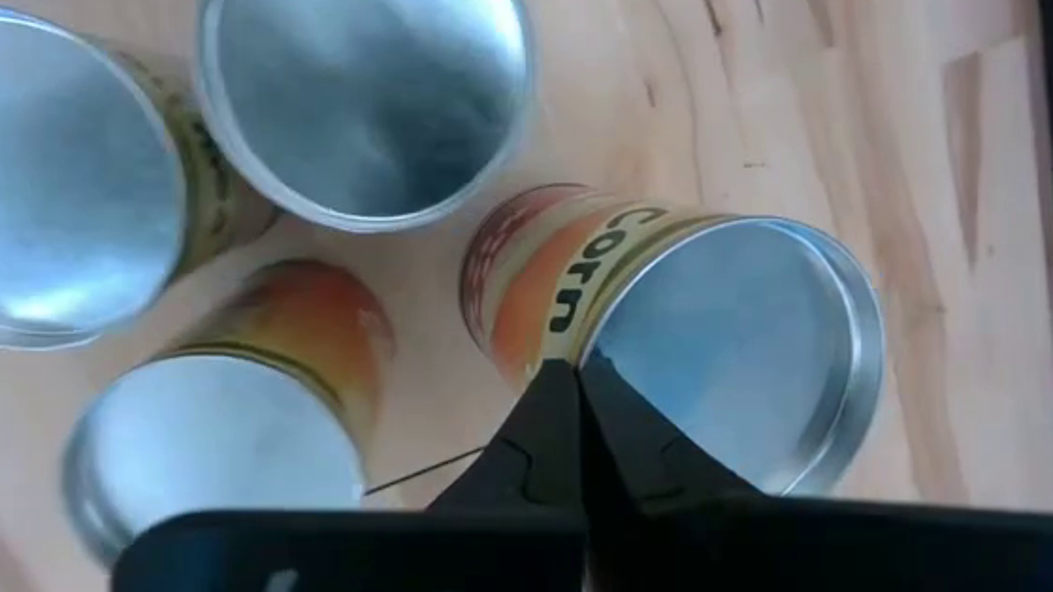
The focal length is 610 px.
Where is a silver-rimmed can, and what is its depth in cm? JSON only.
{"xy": [364, 74], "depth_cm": 12.0}
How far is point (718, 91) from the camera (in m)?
0.269
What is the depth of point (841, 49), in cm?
26.9
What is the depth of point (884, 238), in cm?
29.7
